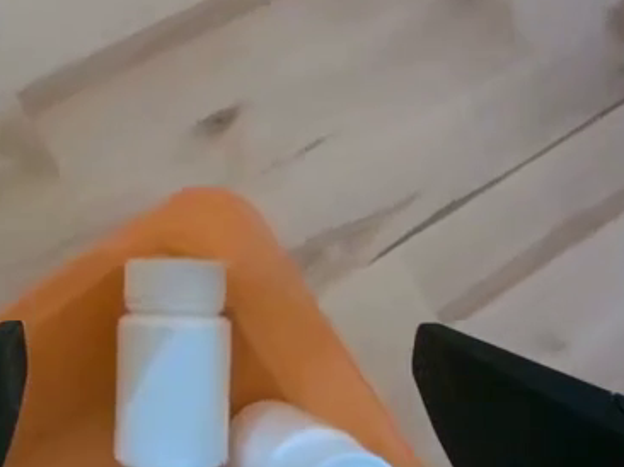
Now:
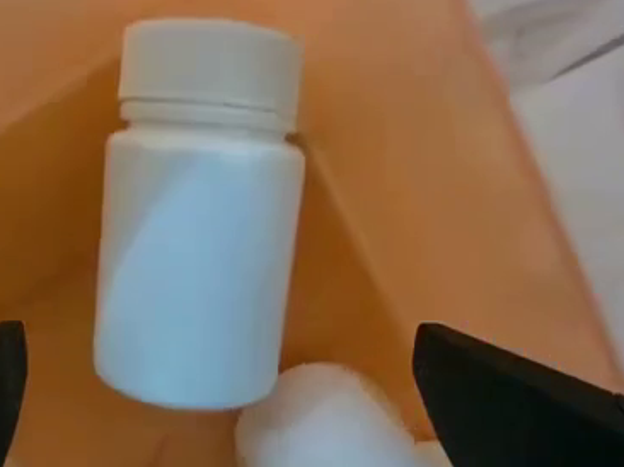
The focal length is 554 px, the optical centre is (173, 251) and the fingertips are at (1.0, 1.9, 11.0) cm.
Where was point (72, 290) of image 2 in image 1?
[86, 423]
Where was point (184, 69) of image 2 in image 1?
[165, 286]
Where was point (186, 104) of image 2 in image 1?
[163, 300]
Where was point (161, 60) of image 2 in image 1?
[148, 279]
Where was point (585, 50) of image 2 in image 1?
[386, 245]
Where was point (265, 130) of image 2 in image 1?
[207, 311]
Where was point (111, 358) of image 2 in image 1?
[132, 448]
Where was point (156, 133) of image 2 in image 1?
[148, 316]
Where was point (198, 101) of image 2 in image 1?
[169, 298]
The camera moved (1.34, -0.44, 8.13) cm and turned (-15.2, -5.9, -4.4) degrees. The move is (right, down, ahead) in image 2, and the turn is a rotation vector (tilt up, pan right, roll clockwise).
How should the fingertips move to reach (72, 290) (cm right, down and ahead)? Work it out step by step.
Match in image 1: (86, 423)
Lens distortion: small
With the camera's turn undone = (86, 423) rotated by (15.2, 5.9, 4.4) degrees = (140, 265)
Disparity in x = 140 − 72 = 68 px
Pixels from centre = 140 − 173 = -33 px
Depth = (focal length × move right − pixels from centre × move ahead) / disparity = (554 × 1.34 − (-33) × 8.13) / 68 = (742.36 − (-268.29)) / 68 = 1010.65 / 68 = 14.9 cm
Right of the camera = (x − centre x) × depth / focal length = (72 − 173) × 14.9 / 554 = -2.7 cm
Down from the camera = (y − centre y) × depth / focal length = (290 − 251) × 14.9 / 554 = 1.0 cm
From the fingertips = (right, down, depth) − fingertips = (-2.7, 1.0, 14.9) − (1.0, 1.9, 11.0) = (-3.7, -0.9, 3.9) cm
Between the fingers? no
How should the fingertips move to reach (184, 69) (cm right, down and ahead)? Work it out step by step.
Match in image 1: (165, 286)
Lens distortion: small
With the camera's turn undone = (165, 286) rotated by (15.2, 5.9, 4.4) degrees = (226, 139)
Disparity in y = 139 − 69 = 70 px
Pixels from centre = 139 − 251 = -112 px
Depth = (focal length × move down − pixels from centre × move ahead) / disparity = (554 × (-0.44) − (-112) × 8.13) / 70 = (-243.76 − (-910.56)) / 70 = 666.8 / 70 = 9.5 cm
Right of the camera = (x − centre x) × depth / focal length = (184 − 173) × 9.5 / 554 = 0.2 cm
Down from the camera = (y − centre y) × depth / focal length = (69 − 251) × 9.5 / 554 = -3.1 cm
From the fingertips = (right, down, depth) − fingertips = (0.2, -3.1, 9.5) − (1.0, 1.9, 11.0) = (-0.8, -5.0, -1.5) cm
Between the fingers? no
